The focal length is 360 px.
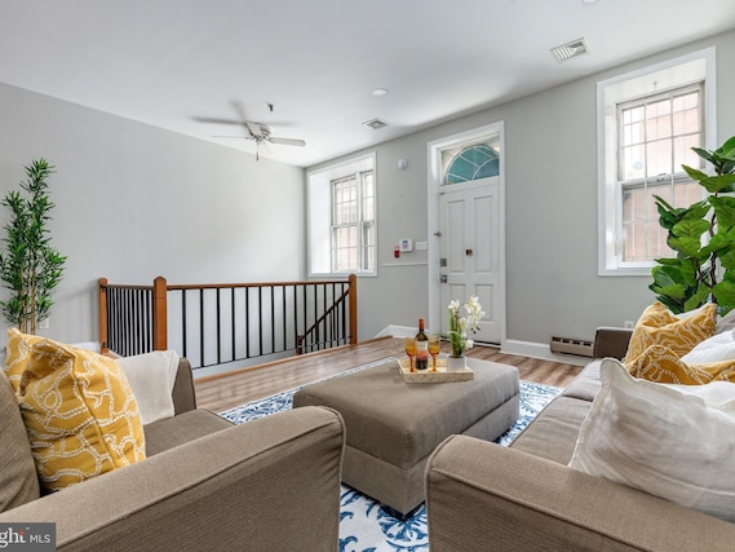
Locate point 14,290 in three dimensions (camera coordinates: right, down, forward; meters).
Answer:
(-3.43, 0.14, 3.61)

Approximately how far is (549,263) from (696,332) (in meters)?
2.40

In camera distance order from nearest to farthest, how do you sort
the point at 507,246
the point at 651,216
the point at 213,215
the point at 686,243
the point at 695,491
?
the point at 695,491 < the point at 686,243 < the point at 651,216 < the point at 507,246 < the point at 213,215

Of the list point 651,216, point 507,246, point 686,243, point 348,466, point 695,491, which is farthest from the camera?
point 507,246

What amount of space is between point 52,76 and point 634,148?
218 inches

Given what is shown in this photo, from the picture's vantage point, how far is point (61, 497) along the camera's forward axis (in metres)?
0.61

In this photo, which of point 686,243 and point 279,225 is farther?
point 279,225

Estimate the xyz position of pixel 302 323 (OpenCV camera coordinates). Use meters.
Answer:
(-1.09, 0.81, 6.10)

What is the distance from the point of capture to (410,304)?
4876 mm

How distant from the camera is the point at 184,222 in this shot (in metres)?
4.87

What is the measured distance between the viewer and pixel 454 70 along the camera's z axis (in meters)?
3.30

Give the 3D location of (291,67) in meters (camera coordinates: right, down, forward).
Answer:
(-0.69, -1.89, 3.28)

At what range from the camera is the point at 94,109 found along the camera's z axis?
4.09 m

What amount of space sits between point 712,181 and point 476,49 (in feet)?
6.51

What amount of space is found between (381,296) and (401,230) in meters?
1.01

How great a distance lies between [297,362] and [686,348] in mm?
3174

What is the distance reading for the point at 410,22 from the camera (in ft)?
8.77

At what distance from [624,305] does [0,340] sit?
592 cm

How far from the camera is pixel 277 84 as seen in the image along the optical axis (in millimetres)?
3556

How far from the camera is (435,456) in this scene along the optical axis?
2.36ft

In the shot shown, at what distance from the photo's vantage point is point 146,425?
1351 millimetres

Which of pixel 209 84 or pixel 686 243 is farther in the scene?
pixel 209 84

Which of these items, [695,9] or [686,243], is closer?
[686,243]
